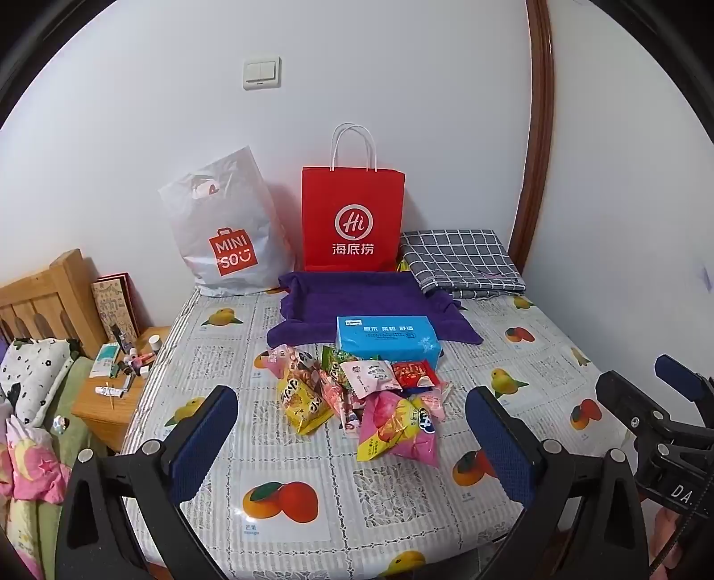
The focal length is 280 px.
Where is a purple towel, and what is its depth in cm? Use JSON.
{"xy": [321, 296], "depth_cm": 59.9}
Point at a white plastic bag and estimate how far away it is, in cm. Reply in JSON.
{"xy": [229, 234], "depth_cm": 51.0}
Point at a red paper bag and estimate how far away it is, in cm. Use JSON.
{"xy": [350, 206], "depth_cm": 56.1}
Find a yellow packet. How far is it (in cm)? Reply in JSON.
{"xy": [306, 409], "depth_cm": 32.4}
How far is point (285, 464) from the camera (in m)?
0.28
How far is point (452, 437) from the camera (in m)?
0.32
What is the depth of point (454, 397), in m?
0.38
